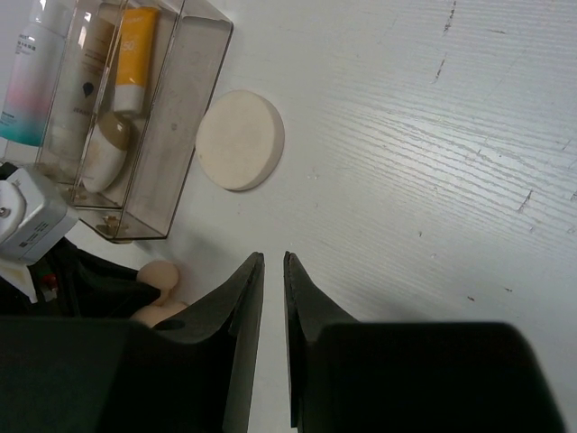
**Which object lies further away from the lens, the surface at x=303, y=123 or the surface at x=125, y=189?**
the surface at x=125, y=189

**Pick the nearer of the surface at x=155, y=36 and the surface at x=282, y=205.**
the surface at x=282, y=205

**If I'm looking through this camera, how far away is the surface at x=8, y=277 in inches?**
8.0 in

